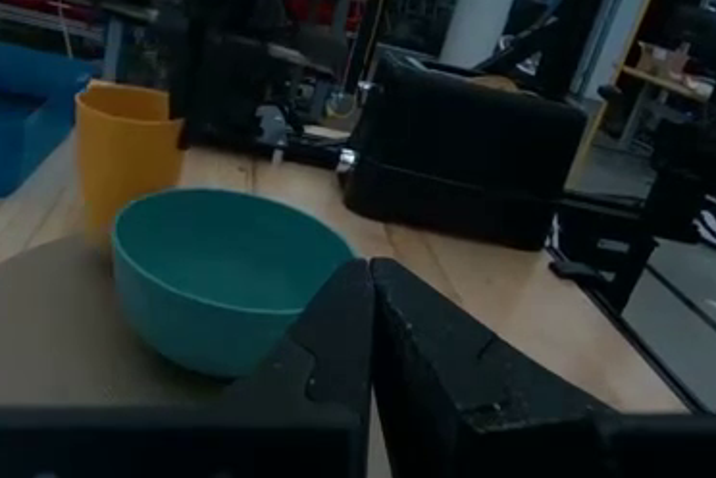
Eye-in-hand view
If the gripper closed right now aiming at the cup, on which side of the gripper, from the camera's view, would the cup be left behind, right or left?
Options: left | right

left

To get the teal bowl at 228,257 more centred, should the arm rotate the camera a bit left?
Options: yes | no

yes

If the gripper must avoid moving toward the cup, should it shift left or right in the camera image?
Options: left | right

right

For the longest reach from an image edge to the teal bowl at 228,257, should the arm enter from the left or right edge?
Options: left | right

right

